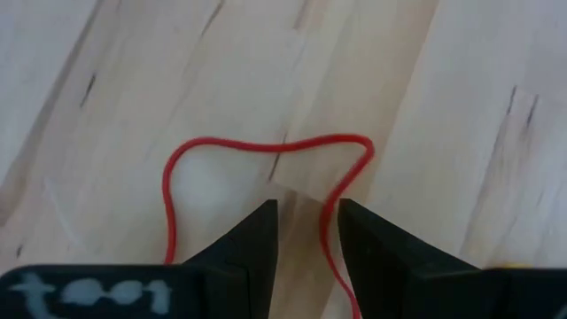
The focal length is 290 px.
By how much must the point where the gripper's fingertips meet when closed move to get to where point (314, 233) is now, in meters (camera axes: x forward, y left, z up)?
(0.003, -0.002, -0.009)

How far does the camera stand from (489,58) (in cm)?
12.4

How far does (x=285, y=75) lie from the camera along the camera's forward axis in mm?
118

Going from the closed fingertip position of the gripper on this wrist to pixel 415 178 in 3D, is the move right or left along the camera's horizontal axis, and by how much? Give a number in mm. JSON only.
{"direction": "right", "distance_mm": 43}

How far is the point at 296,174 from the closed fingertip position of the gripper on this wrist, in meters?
0.016

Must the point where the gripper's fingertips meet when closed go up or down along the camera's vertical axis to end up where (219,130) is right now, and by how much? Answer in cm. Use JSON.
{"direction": "up", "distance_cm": 3.2}

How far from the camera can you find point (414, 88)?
121mm

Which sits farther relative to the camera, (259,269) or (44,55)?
(44,55)

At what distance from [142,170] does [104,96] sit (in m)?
0.034

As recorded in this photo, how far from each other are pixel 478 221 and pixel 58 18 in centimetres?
19.1

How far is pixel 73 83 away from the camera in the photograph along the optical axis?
0.372 feet

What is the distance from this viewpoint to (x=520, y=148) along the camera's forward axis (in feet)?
0.395

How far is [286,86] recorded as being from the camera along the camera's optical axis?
0.118m

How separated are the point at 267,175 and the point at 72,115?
8.1cm

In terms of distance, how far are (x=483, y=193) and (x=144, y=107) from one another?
0.143 meters

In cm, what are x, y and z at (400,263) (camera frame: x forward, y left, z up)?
(6.3, -2.5, -2.2)

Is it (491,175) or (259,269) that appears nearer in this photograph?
(259,269)

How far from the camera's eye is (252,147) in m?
0.115

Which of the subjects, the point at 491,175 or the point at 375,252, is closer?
the point at 375,252

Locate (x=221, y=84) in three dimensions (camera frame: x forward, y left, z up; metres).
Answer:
(0.117, 0.026, 0.032)

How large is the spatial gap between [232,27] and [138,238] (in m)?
0.092

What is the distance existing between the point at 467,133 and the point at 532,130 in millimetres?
29

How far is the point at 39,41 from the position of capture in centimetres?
11.4

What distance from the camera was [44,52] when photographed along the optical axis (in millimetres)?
114

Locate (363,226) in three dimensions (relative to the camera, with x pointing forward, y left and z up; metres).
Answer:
(0.082, -0.022, -0.018)
